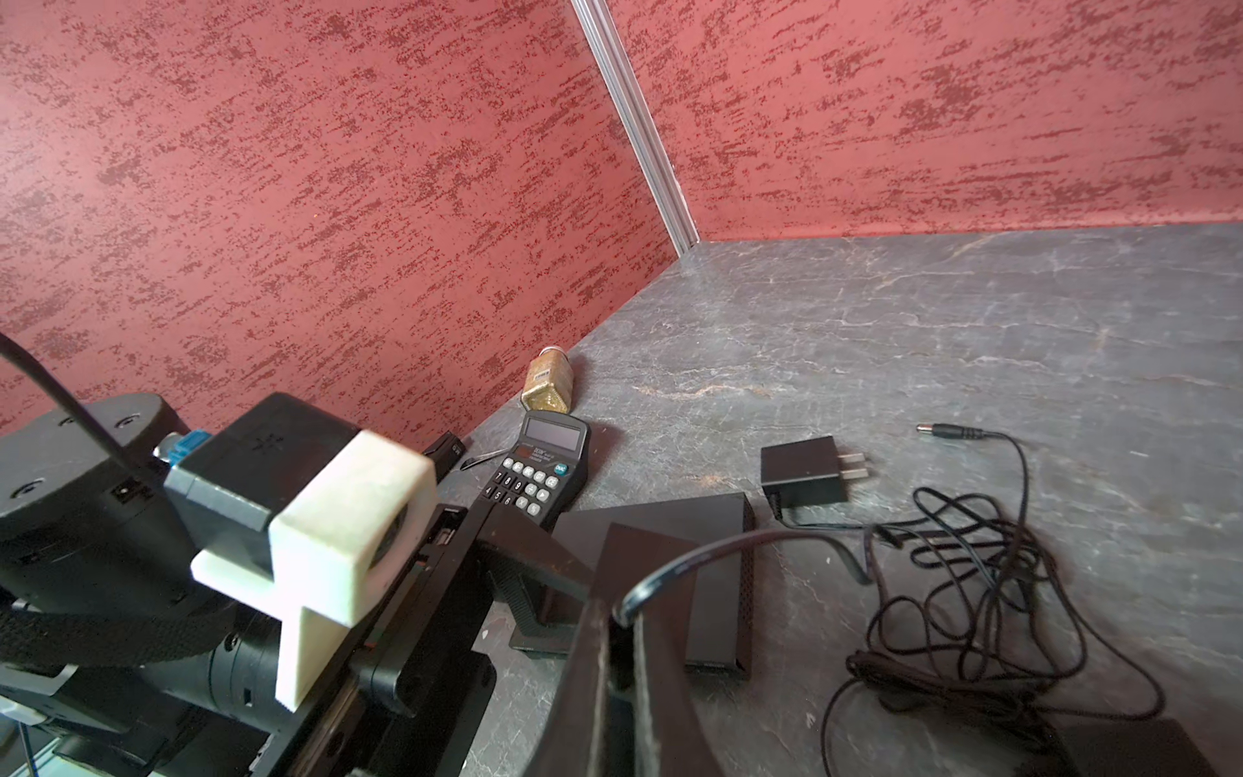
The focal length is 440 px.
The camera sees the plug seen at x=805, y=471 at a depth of 28.6 centimetres.
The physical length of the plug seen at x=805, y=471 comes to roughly 7.1 centimetres.
